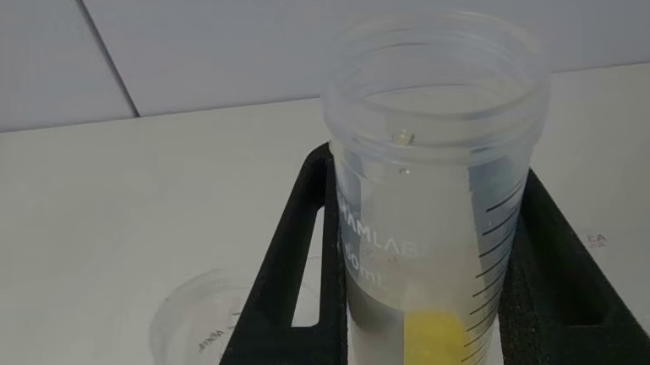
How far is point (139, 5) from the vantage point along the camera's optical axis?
303mm

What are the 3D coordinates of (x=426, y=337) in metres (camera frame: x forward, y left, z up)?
(0.101, -0.019, -0.029)

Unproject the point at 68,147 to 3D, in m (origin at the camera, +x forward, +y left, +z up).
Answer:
(0.356, 0.161, 0.022)

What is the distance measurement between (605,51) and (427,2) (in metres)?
0.123

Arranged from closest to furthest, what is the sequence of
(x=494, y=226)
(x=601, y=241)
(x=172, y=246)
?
(x=494, y=226) → (x=601, y=241) → (x=172, y=246)

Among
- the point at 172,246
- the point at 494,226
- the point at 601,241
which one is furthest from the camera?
the point at 172,246

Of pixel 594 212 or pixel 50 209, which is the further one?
pixel 50 209

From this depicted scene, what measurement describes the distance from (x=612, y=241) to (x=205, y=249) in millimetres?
208

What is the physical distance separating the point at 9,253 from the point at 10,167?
2.69 inches

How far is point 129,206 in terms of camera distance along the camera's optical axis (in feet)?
1.047

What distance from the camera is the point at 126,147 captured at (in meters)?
0.350

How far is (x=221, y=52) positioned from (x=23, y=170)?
0.144 metres

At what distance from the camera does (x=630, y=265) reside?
0.820 feet

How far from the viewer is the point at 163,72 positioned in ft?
1.106

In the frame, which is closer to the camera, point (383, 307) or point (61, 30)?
point (383, 307)

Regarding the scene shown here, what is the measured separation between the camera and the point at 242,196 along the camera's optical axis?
313 mm

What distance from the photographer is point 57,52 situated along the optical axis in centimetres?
32.6

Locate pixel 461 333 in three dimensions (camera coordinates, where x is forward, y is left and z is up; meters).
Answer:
(0.102, -0.026, -0.029)

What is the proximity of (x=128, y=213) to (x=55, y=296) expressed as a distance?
0.057 metres

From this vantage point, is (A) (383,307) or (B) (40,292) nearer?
(A) (383,307)

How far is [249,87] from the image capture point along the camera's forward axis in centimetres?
34.7

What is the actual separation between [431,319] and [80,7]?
0.923ft

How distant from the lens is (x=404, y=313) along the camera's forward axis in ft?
0.326
